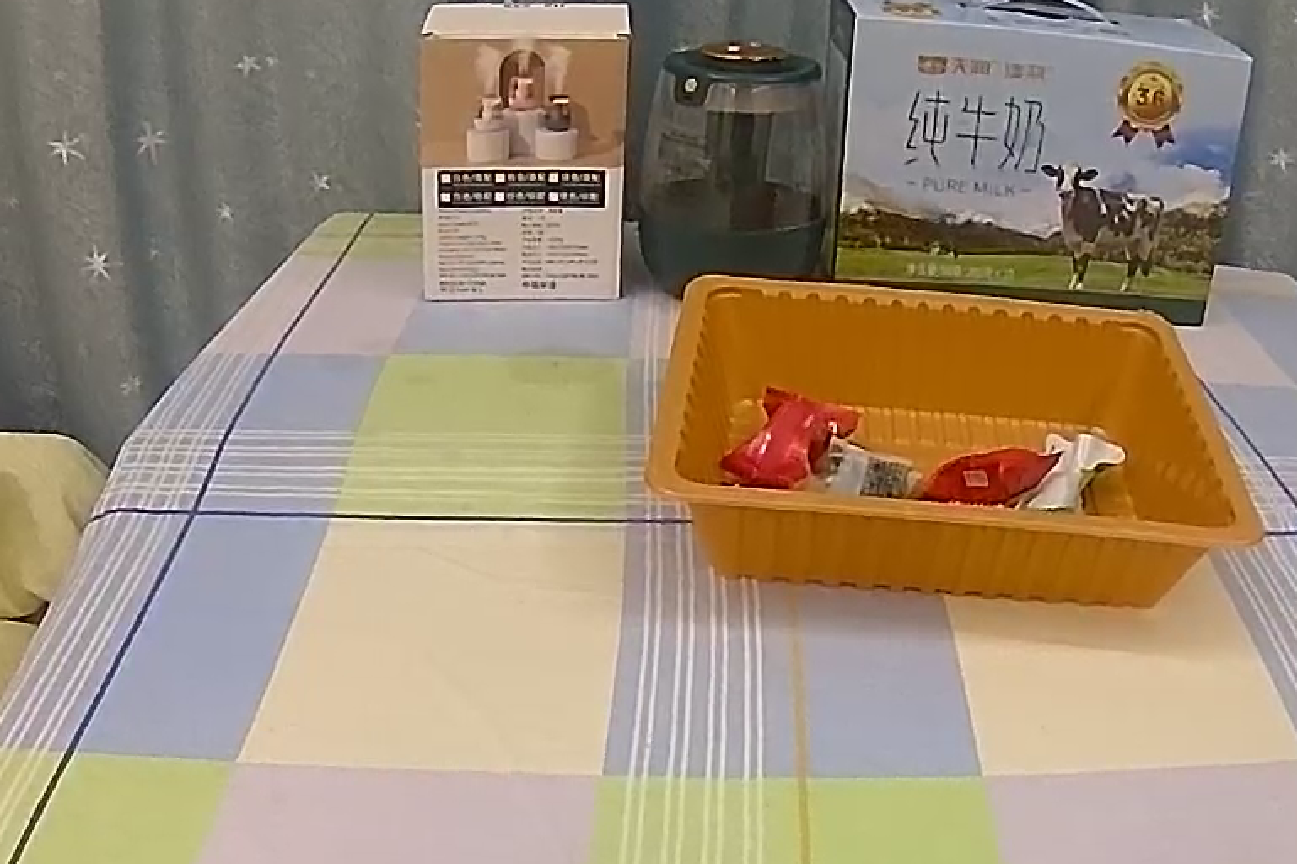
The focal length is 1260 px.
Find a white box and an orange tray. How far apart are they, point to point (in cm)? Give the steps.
White box: pixel (522, 90), depth: about 74.0 cm
Orange tray: pixel (943, 372), depth: about 70.2 cm
Offset in the image plane: about 32.1 cm
Depth offset = 74.0 - 70.2 = 3.8 cm
Total distance = sqrt(offset in the image plane^2 + depth offset^2) = sqrt(32.1^2 + 3.8^2) = 32.3 cm
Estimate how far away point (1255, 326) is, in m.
0.885
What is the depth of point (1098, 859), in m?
0.459
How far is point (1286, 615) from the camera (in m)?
0.595
